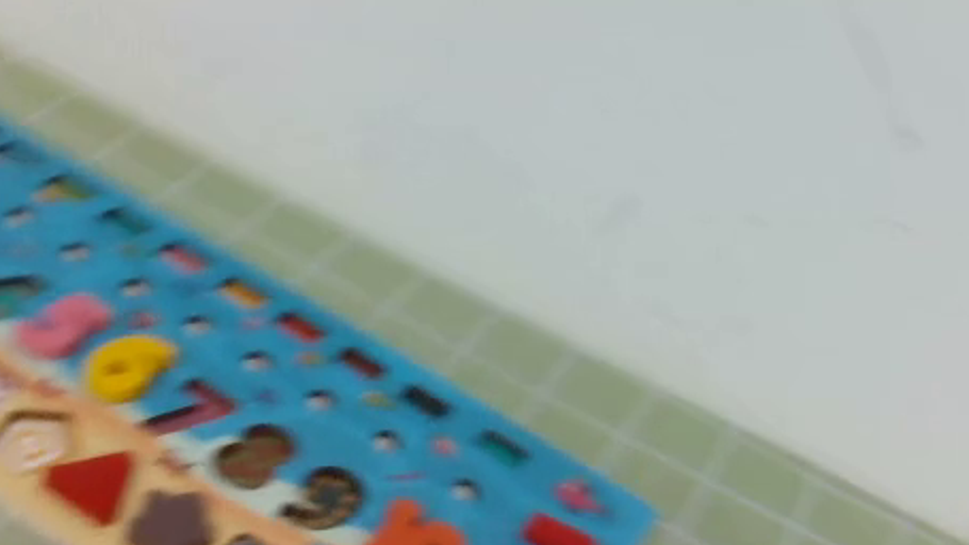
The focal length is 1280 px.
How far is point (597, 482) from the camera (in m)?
0.623
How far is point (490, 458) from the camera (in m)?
0.617
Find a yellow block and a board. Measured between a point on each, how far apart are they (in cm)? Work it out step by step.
Yellow block: at (124, 367), depth ≈ 60.3 cm
Board: at (294, 490), depth ≈ 57.3 cm
Gap in the image plane ≈ 9.9 cm
Depth gap = 60.3 − 57.3 = 3.0 cm
Distance = √(gap in the image plane² + depth gap²) = √(9.9² + 3.0²) = 10.3 cm
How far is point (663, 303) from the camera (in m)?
0.682
